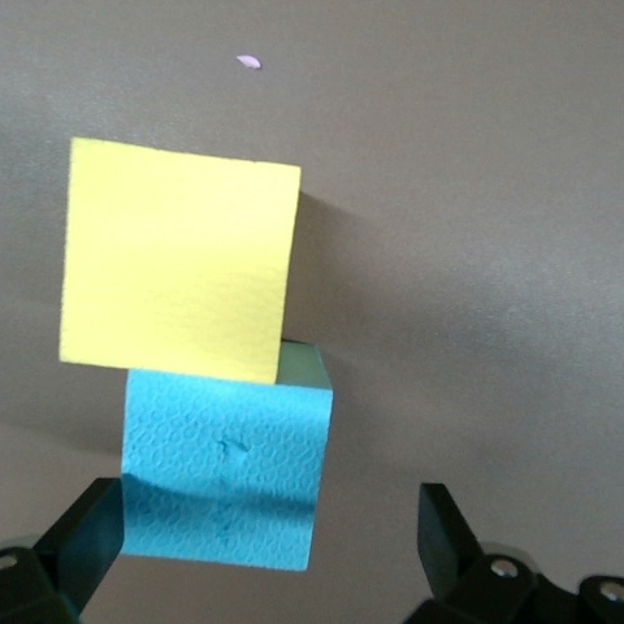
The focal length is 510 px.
Prompt: Does the yellow block at pixel 176,254 appear on the right-hand side relative to the gripper? Return a boolean.
Response: False

Prompt: depth from camera for the yellow block at pixel 176,254
I need it in centimeters.
Response: Approx. 13.3 centimetres.

